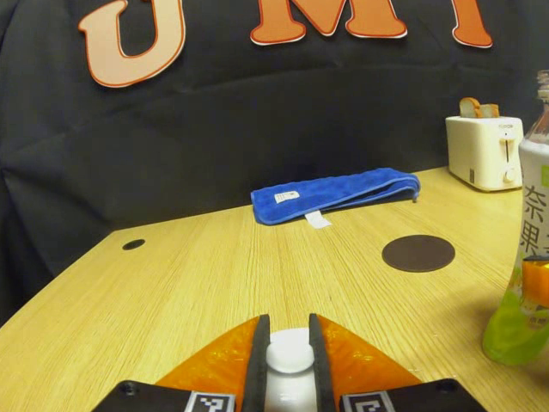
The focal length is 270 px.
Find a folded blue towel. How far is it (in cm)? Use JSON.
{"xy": [336, 193], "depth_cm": 57.0}
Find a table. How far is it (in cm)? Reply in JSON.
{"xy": [181, 285], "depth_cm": 36.1}
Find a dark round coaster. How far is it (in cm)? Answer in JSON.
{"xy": [418, 253], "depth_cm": 32.2}
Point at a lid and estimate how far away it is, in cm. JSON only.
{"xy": [289, 382], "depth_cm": 9.2}
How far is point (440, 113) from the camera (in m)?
0.565
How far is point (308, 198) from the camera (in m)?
0.581
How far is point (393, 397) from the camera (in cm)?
6.3
